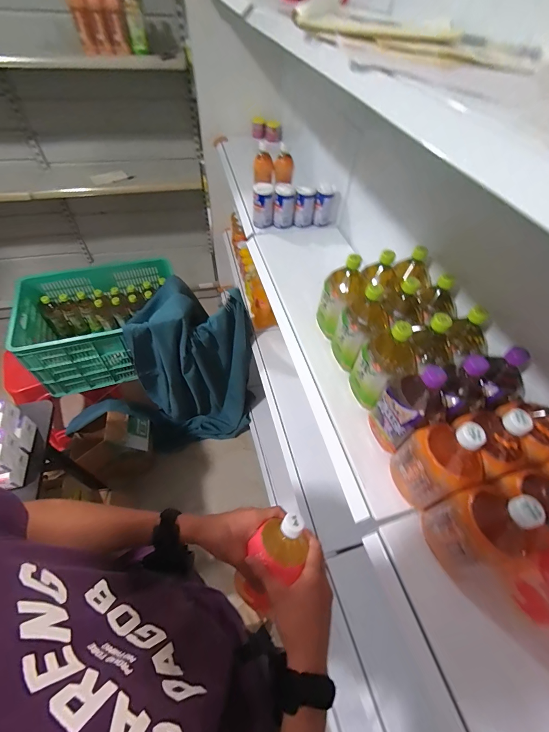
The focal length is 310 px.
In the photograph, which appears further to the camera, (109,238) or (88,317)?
(109,238)

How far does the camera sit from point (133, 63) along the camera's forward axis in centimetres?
131.0

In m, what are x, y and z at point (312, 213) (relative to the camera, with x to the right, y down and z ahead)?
(0.124, -0.503, 1.033)

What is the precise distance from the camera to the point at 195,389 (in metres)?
1.45

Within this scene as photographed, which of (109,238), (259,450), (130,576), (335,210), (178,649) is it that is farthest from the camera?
(109,238)

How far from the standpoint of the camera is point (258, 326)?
1.45 metres

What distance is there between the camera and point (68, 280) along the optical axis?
1.30 meters

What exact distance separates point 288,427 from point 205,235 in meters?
1.73

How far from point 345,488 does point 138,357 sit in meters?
0.99

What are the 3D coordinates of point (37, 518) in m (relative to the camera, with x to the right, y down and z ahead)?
(-0.298, 0.191, 0.393)

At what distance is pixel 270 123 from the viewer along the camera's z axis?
1.45 m

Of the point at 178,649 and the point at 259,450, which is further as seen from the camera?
the point at 259,450

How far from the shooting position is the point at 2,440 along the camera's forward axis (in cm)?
75.6

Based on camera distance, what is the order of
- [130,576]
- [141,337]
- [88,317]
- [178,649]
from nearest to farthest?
1. [178,649]
2. [130,576]
3. [141,337]
4. [88,317]

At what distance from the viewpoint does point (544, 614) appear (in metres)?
0.41

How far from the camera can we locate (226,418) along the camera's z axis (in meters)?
1.61

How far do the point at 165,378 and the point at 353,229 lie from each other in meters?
0.95

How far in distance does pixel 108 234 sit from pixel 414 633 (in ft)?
8.63

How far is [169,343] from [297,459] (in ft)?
2.21

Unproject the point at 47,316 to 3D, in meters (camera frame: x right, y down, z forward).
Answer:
(-0.952, -0.209, 1.314)

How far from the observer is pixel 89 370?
1.22 meters

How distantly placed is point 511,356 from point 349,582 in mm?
861

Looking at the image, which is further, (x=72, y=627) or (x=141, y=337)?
(x=141, y=337)
